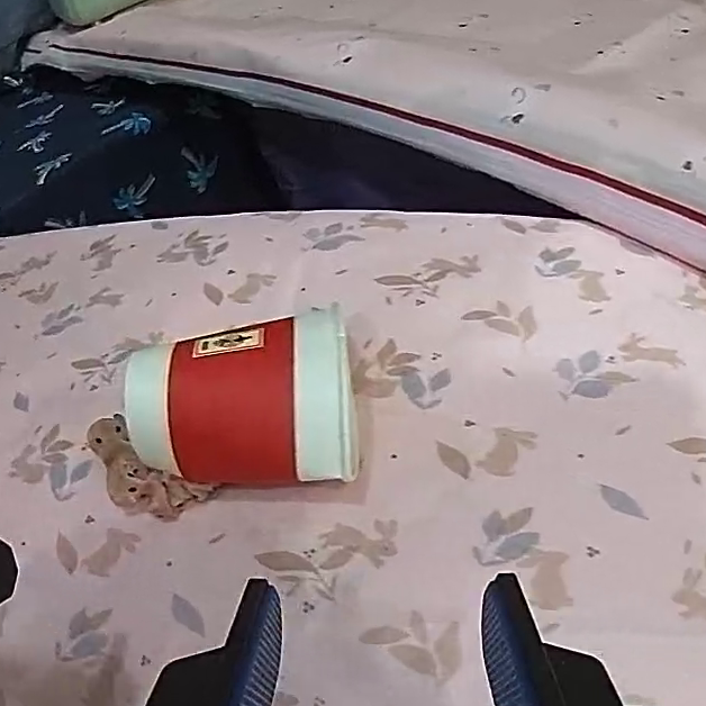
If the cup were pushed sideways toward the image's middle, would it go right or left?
right
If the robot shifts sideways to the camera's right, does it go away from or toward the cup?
away from
